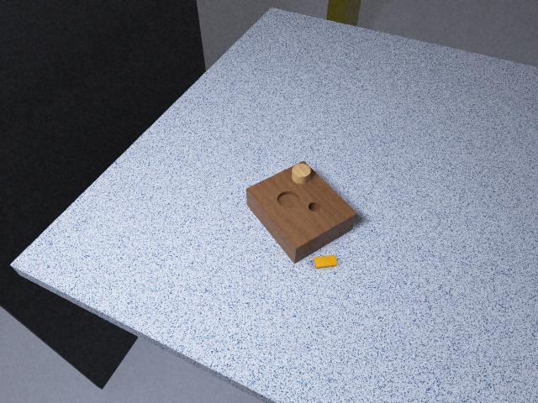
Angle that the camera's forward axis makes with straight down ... 39 degrees
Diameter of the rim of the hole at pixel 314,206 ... 1.5 centimetres
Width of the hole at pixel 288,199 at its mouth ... 2.9 centimetres
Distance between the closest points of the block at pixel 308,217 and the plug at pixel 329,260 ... 0.8 centimetres
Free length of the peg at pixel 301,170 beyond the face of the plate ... 1.4 centimetres
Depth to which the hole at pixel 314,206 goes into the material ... 1.3 centimetres
